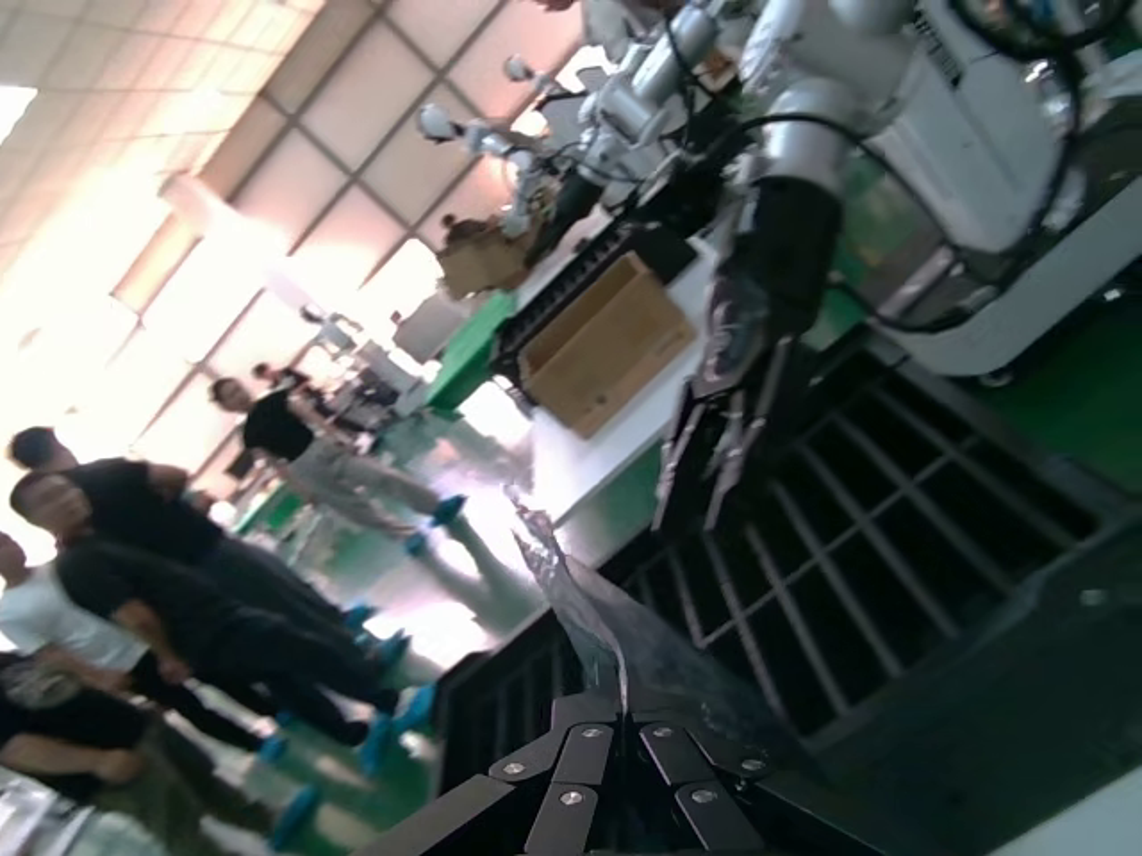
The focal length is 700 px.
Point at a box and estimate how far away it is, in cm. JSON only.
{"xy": [620, 334], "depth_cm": 126.8}
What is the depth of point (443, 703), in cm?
72.0
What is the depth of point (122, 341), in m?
6.615
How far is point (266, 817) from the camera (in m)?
2.751
